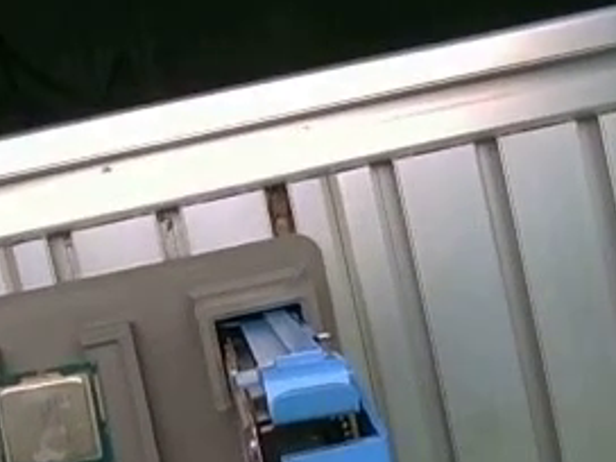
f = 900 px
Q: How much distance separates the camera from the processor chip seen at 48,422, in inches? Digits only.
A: 11.8
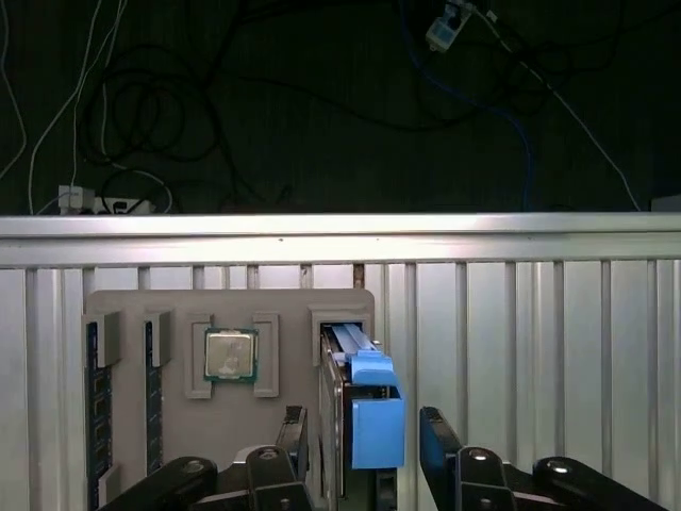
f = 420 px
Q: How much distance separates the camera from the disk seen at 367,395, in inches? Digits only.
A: 6.3
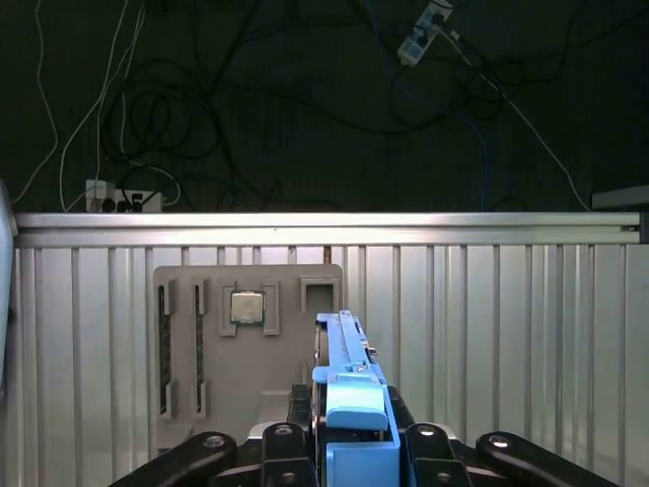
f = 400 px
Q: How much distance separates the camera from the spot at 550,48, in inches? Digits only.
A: 52.4
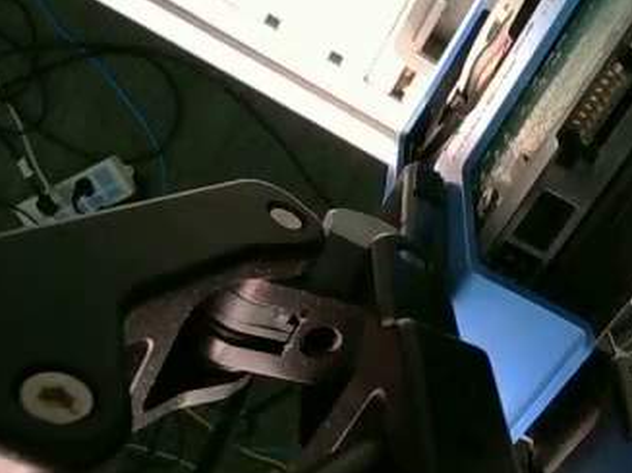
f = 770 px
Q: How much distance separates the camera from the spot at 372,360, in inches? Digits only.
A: 3.9
